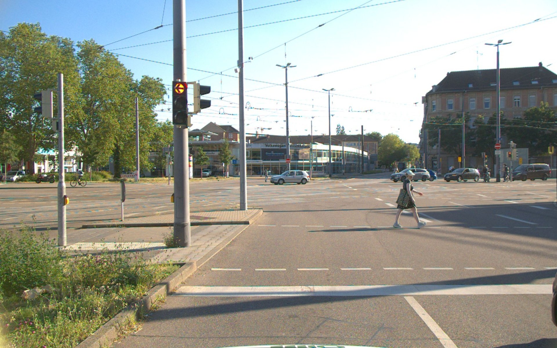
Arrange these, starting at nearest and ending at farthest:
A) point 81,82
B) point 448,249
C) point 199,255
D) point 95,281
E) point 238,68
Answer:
point 95,281
point 199,255
point 448,249
point 238,68
point 81,82

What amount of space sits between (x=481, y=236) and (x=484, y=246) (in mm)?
1626

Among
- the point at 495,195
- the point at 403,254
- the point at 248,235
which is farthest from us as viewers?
the point at 495,195

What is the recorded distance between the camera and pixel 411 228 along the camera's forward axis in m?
13.2

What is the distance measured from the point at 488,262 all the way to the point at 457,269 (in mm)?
986

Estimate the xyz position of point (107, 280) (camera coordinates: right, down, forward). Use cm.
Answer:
(-218, 130, 581)

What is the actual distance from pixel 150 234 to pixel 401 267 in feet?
20.8

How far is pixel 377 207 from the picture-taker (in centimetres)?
2002

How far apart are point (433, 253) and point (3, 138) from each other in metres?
69.5

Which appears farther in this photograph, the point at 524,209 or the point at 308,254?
the point at 524,209

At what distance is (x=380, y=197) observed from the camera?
25.8 m

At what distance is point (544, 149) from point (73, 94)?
7388 centimetres

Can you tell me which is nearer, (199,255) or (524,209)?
(199,255)

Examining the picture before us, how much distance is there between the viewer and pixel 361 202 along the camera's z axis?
22.2 m

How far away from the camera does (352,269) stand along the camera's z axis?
24.8ft

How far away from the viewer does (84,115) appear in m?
64.1

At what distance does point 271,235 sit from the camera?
11.2m

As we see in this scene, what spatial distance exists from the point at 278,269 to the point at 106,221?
314 inches

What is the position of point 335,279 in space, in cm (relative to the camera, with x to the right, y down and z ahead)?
(76, 149, 679)

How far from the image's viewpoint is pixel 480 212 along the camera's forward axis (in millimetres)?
18154

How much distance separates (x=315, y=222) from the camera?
1409 centimetres

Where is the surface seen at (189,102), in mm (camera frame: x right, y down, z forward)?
(-1834, -1273, 9147)

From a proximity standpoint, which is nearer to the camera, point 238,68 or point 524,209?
point 238,68
